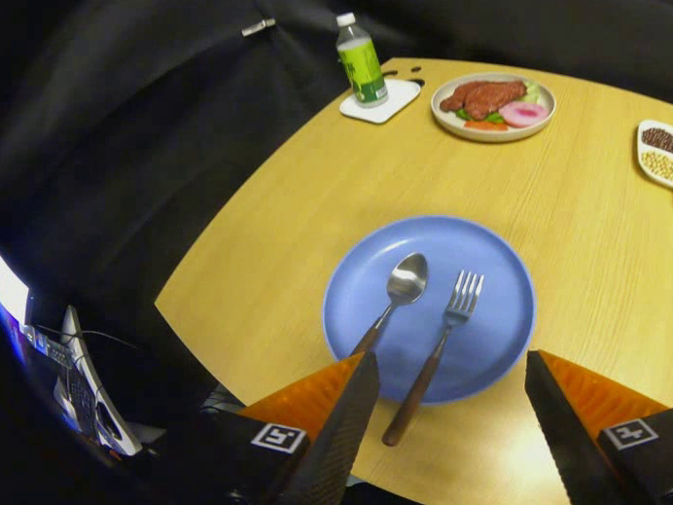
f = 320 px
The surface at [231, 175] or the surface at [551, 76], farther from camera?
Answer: the surface at [231, 175]
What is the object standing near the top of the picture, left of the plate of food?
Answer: A bottle with a green label
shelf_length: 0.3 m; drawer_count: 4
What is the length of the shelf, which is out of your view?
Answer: 0.3 m
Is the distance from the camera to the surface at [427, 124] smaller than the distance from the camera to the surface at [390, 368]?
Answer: nope
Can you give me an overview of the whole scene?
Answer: I'm looking down at a light wooden table where a blue plate holds a spoon and a fork with brown handles. Farther back are a green-labelled bottle on a white board, a plate of food, and a white dish of small pieces at the right edge. Dark material surrounds the table, and some electronic equipment is visible at the lower left.
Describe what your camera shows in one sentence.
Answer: A wooden table holds a blue plate with a spoon and fork on it, along with a dish of food, a bottle and a small divided dish, with my orange and black gripper fingers in the foreground.
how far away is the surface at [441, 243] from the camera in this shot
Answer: 32.2 centimetres
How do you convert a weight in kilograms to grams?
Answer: Multiply the number of kilograms by 1000 to get grams.
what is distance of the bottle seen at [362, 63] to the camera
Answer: 46.0 centimetres
